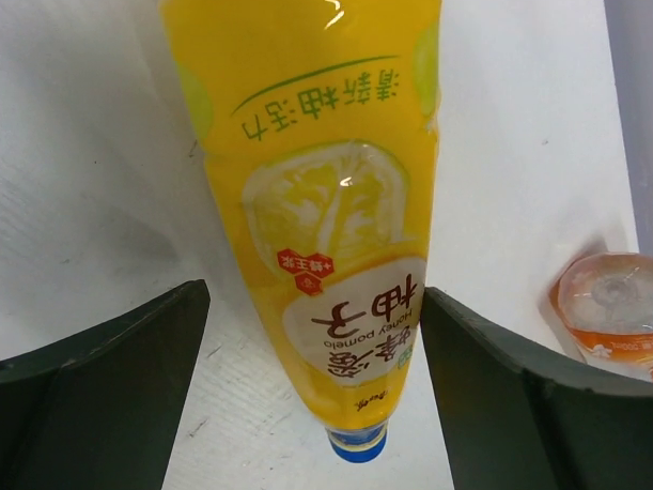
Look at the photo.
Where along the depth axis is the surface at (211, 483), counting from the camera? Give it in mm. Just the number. 208
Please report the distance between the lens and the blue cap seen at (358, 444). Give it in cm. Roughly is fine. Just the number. 17
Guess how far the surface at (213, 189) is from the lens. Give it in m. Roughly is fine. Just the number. 0.11
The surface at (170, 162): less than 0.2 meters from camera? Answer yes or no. yes
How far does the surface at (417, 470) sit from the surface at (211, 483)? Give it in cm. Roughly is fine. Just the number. 15
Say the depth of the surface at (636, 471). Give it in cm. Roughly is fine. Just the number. 5
